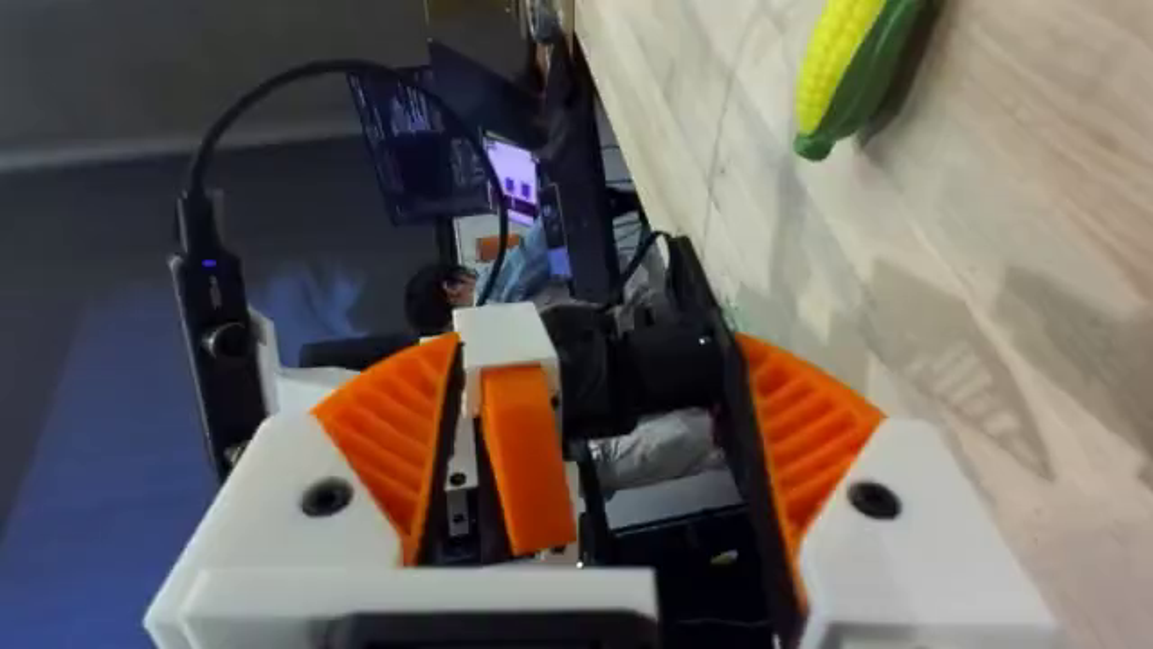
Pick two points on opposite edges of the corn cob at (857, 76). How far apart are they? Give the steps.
Real size ≈ 3.3 cm
Opposite edges: (803, 54), (888, 89)
Size in pixels = √((888 − 803)² + (89 − 54)²) = 92 px
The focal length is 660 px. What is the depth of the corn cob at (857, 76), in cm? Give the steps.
Depth = focal length × real size ÷ size in pixels = 660 × 3.3 ÷ 92 = 23.7 cm
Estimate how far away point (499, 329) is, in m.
0.241
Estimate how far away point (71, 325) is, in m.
2.150
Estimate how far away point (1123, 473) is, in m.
0.179
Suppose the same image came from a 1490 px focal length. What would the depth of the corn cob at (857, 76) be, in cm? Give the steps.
Depth = focal length × real size ÷ size in pixels = 1490 × 3.3 ÷ 92 = 53.4 cm
